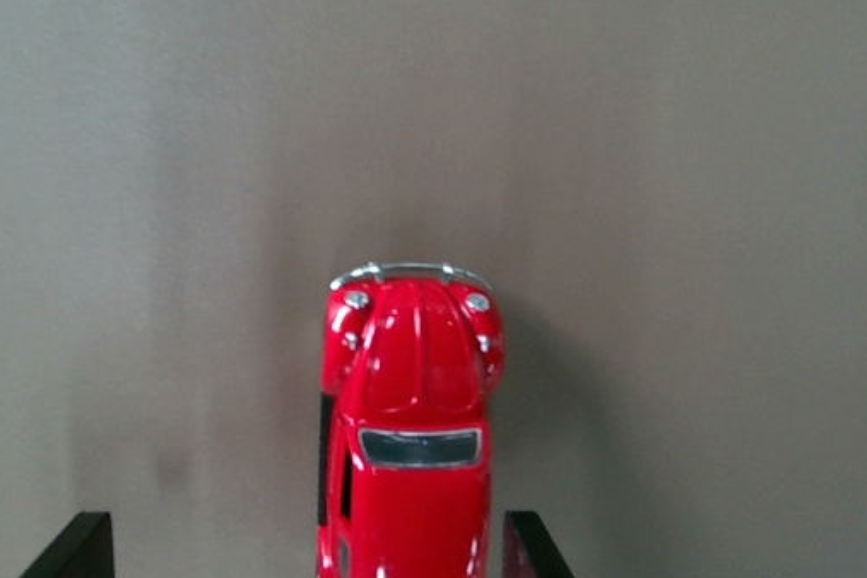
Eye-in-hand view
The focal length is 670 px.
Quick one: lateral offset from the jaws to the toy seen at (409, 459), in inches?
Right 0.9 inches
